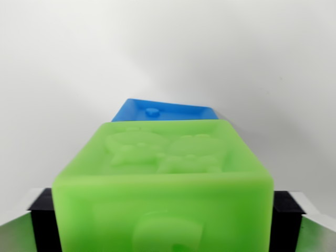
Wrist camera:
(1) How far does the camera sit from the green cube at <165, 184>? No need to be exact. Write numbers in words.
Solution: Seven centimetres.
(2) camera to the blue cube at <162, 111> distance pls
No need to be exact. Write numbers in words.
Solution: Fifteen centimetres.
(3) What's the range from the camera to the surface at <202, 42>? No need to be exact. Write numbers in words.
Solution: Fifteen centimetres.
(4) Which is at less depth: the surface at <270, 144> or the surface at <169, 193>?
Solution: The surface at <169, 193>.
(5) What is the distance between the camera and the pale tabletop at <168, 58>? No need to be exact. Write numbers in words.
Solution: Sixteen centimetres.
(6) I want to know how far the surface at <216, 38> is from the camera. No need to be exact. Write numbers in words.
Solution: Fifteen centimetres.
